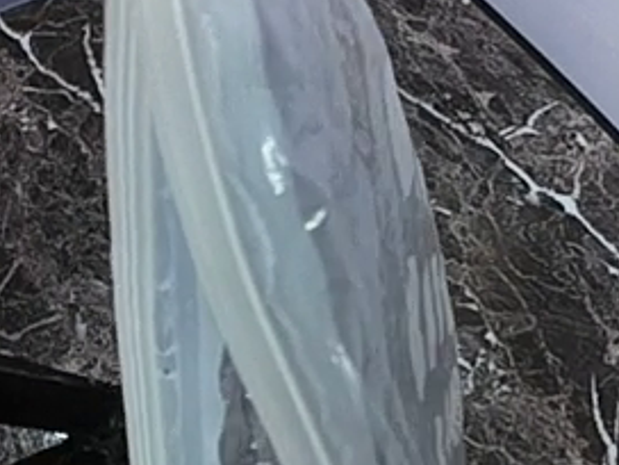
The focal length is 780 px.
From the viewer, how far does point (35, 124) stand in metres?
0.49

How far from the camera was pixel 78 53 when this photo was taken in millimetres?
532

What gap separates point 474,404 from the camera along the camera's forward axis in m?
0.42

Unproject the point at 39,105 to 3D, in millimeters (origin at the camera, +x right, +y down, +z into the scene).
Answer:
(-181, -86, 499)

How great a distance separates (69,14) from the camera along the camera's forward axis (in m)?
0.55

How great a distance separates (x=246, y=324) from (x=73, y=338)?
1.177 ft

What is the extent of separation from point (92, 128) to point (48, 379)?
393 millimetres

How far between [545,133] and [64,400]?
1.618 feet

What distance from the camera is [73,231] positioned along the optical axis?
449 mm

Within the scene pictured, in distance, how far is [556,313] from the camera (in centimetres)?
46.7

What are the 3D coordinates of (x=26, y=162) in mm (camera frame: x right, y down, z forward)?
(-179, -46, 472)

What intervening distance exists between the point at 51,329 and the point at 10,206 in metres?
0.09

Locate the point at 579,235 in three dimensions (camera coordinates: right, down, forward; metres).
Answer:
(0.182, 0.000, 0.507)

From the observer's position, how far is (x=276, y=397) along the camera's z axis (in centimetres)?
7.6

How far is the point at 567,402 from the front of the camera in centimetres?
43.3

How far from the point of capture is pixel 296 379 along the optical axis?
0.249 feet
